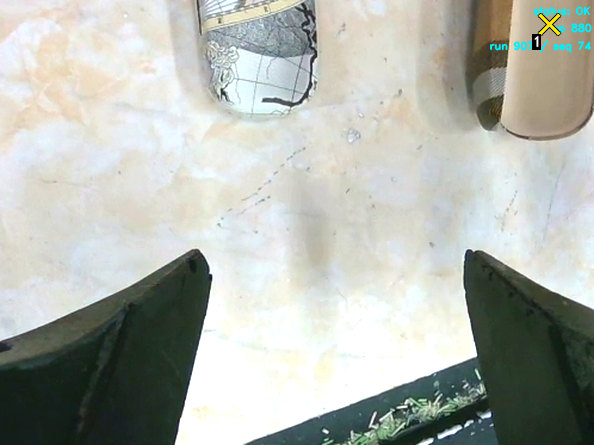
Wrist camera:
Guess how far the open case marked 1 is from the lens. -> 29.9 cm
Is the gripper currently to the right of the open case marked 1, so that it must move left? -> No
